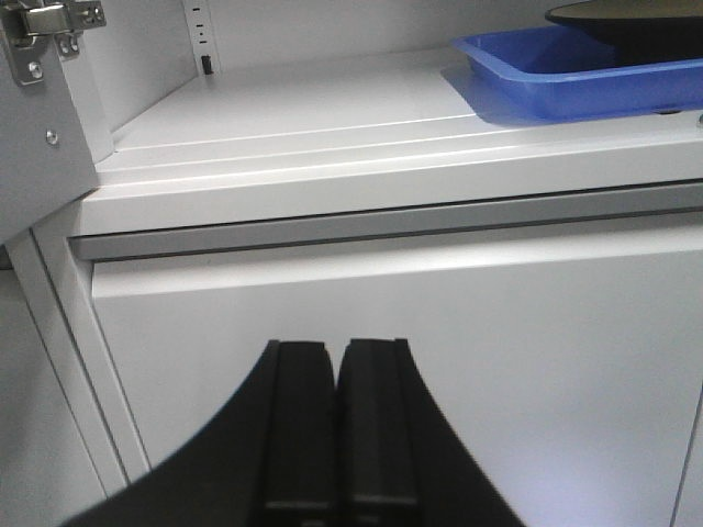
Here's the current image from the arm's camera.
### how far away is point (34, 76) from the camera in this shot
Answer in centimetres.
29.0 cm or so.

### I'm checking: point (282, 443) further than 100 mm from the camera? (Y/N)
N

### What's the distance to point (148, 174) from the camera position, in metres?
Somewhere near 0.358 m.

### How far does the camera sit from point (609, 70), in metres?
Its depth is about 0.314 m.

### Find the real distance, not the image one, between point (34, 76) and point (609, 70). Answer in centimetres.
Close to 31.7 cm.

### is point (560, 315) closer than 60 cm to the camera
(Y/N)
Y

